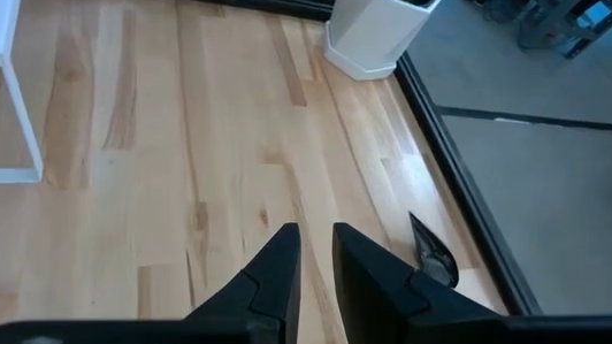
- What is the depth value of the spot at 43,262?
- 29.6 centimetres
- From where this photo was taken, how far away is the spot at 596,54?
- 351.9 centimetres
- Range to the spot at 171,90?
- 44.7 centimetres
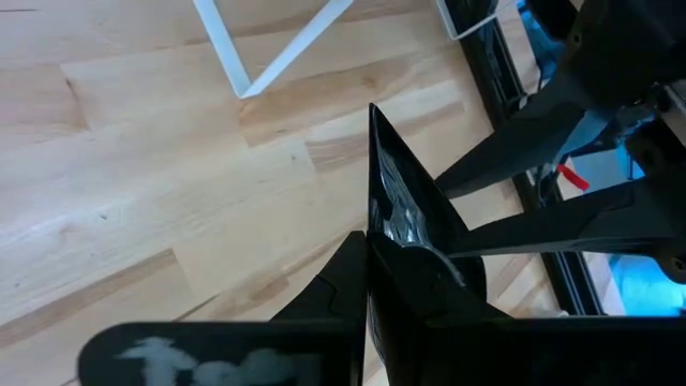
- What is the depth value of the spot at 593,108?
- 10.5 centimetres
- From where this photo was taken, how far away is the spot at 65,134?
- 20.8 centimetres
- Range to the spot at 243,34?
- 28.2 centimetres
